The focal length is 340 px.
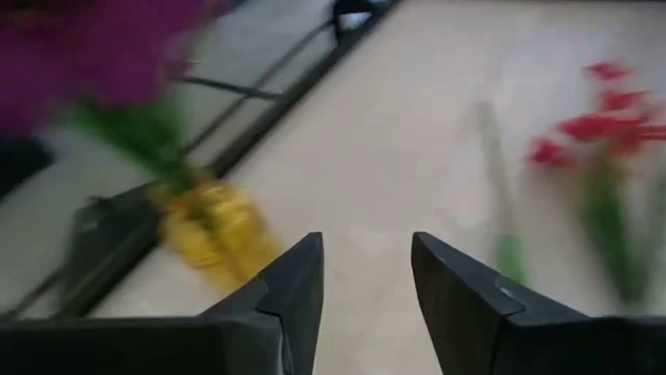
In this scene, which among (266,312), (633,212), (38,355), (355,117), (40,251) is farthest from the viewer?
(40,251)

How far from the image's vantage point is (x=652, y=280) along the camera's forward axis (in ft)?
0.747

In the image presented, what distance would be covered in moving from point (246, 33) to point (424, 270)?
293.8 cm

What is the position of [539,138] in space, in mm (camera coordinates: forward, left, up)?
(336, -206, 49)

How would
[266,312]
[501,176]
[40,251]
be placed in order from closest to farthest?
[266,312] < [501,176] < [40,251]

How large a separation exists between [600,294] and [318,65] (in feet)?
1.357

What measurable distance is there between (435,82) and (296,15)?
8.576ft

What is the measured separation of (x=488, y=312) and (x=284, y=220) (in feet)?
0.941

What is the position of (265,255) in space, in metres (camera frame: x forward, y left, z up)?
(0.250, 0.050, -0.050)

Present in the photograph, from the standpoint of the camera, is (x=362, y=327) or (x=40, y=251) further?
(x=40, y=251)

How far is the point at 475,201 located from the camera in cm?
30.5

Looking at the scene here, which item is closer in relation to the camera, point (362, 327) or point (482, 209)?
point (362, 327)

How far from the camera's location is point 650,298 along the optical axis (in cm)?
22.2

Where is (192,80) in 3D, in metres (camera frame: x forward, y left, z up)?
(2.338, 0.963, 0.735)

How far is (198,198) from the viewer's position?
209 millimetres

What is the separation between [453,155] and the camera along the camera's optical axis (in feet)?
1.132

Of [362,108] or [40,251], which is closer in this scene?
[362,108]

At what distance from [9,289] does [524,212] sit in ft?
6.511

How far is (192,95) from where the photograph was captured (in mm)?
2206

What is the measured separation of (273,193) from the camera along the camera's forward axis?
36.3cm

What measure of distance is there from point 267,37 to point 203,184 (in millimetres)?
2608

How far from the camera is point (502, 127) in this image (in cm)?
35.6

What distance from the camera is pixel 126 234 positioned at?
0.750 meters
